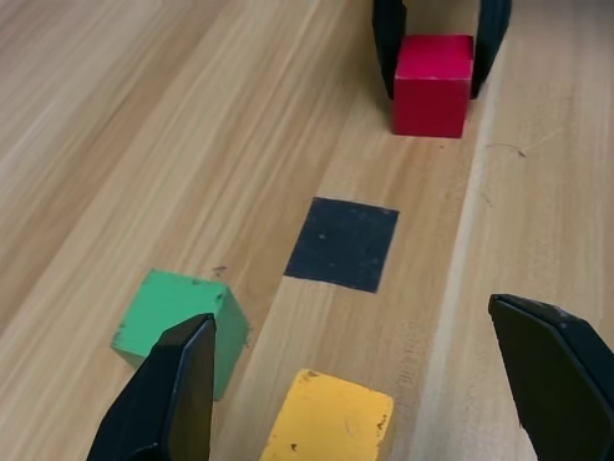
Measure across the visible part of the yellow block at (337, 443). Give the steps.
Actual size ≈ 3.9 cm
Edges: (275, 421), (377, 458)
Size in the image = √((377 - 275)² + (458 - 421)²) = 109 px
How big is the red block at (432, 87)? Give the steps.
Actual size ≈ 5.7 cm
Edges: (429, 136), (436, 36)
Size in the image = √((436 - 429)² + (136 - 36)²) = 100 px
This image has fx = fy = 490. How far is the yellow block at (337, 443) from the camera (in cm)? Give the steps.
Depth = focal length · actual size / size in the image = 490 · 3.9 / 109 = 17.5 cm
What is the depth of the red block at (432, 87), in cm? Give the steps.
Depth = focal length · actual size / size in the image = 490 · 5.7 / 100 = 27.9 cm
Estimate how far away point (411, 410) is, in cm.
21.5
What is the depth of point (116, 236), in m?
0.292
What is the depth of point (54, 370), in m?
0.250
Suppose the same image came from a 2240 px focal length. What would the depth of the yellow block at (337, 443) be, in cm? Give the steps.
Depth = focal length · actual size / size in the image = 2240 · 3.9 / 109 = 80.1 cm
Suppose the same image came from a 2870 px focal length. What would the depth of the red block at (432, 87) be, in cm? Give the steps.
Depth = focal length · actual size / size in the image = 2870 · 5.7 / 100 = 163.6 cm
